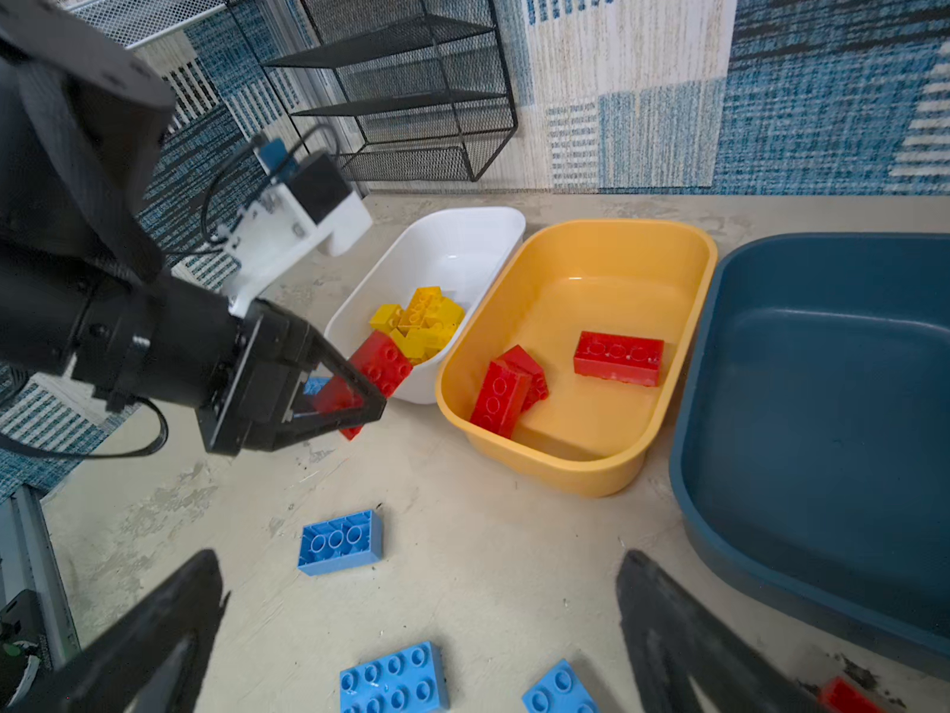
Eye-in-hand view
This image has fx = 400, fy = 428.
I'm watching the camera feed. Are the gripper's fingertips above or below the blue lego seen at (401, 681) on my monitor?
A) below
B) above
B

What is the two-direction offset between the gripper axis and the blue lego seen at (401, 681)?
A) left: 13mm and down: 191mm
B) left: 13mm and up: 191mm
A

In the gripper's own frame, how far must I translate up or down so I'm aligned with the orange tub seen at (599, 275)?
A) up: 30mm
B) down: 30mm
B

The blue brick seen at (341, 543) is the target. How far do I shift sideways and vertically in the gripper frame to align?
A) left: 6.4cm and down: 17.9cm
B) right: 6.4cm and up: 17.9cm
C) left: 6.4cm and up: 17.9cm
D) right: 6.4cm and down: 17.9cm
A

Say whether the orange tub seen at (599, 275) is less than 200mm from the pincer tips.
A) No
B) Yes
A

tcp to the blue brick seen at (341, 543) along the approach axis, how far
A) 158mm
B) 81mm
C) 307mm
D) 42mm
A

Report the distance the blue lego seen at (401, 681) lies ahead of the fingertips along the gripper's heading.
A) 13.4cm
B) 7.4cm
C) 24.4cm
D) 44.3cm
B

